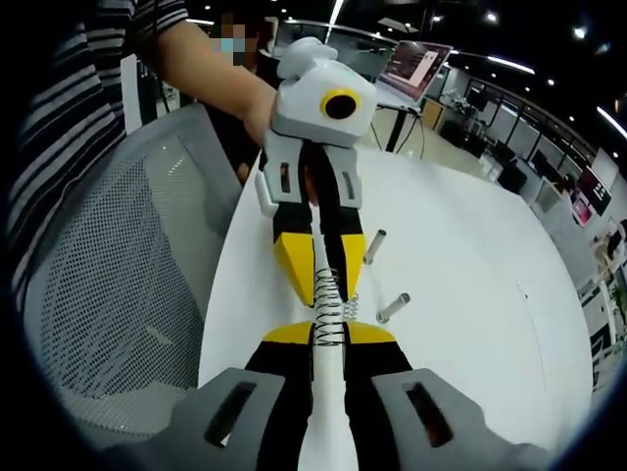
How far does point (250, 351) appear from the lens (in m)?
0.177

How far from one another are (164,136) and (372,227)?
1.097 feet

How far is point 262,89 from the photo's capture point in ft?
0.602

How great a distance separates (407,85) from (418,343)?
690mm

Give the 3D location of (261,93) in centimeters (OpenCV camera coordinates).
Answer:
(-6.5, -15.2, 18.3)

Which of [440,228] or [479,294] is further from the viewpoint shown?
[440,228]

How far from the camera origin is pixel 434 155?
2945mm

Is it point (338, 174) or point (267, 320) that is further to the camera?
point (267, 320)

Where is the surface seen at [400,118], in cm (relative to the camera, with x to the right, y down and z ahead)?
(31.8, -46.1, 70.2)

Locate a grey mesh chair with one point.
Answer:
(118, 294)

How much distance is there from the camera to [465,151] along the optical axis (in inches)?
151.58

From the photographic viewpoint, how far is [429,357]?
0.193 m

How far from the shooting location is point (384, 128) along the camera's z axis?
9.514 feet

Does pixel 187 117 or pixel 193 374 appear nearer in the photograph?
pixel 193 374

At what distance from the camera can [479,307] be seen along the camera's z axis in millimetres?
248

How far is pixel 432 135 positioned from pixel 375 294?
490.1 centimetres

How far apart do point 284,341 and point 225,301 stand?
0.157m

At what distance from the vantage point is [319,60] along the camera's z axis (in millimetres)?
111
